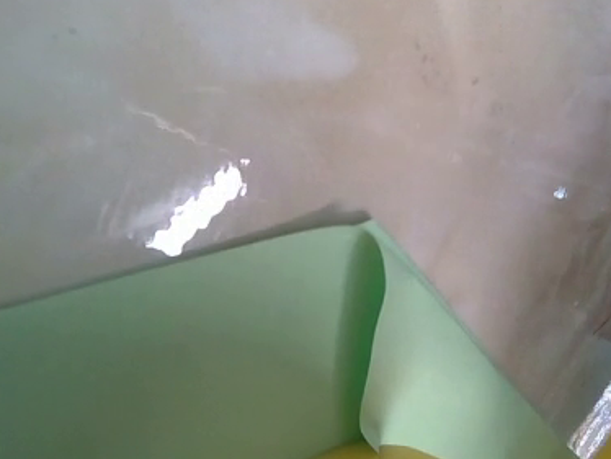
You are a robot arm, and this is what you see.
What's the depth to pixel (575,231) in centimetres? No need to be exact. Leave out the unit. 12
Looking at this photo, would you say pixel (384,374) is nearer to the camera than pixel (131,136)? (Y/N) N.
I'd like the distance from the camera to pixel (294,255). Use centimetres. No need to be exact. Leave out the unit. 7
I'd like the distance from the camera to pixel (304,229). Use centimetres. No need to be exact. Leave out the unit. 7
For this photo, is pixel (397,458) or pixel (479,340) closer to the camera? pixel (397,458)
